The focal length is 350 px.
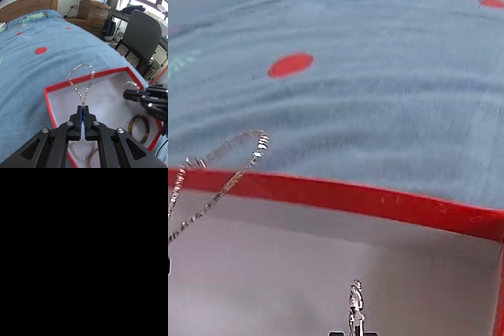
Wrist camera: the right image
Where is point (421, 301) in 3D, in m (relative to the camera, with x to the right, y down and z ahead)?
(0.035, 0.053, 0.132)

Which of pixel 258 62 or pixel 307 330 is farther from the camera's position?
pixel 258 62

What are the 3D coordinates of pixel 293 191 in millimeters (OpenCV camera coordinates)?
(-19, 10, 157)

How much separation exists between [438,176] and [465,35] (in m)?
0.228

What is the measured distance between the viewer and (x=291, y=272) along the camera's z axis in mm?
160

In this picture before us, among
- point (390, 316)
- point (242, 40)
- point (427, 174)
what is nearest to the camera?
point (390, 316)

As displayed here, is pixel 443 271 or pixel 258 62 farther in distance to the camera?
pixel 258 62

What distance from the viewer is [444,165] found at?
0.188 meters

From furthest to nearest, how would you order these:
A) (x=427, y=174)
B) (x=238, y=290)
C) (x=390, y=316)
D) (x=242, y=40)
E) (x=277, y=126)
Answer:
(x=242, y=40)
(x=277, y=126)
(x=427, y=174)
(x=238, y=290)
(x=390, y=316)

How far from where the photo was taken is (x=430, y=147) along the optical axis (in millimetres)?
200

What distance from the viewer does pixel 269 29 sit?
1.451ft

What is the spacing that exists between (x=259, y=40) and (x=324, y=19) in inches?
3.36

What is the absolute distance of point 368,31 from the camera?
1.222 feet

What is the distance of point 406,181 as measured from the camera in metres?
0.185

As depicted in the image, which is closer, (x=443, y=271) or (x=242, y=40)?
(x=443, y=271)

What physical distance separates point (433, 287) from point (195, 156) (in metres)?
0.196

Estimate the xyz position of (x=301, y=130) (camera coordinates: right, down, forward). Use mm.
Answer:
(-23, -26, 239)

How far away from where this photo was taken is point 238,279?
164 mm

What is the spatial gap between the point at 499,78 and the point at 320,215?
7.64 inches

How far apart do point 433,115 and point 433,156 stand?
40 mm

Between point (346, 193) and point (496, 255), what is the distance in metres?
0.065

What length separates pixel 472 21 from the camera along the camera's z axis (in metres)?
0.371

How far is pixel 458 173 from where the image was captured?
0.596 ft
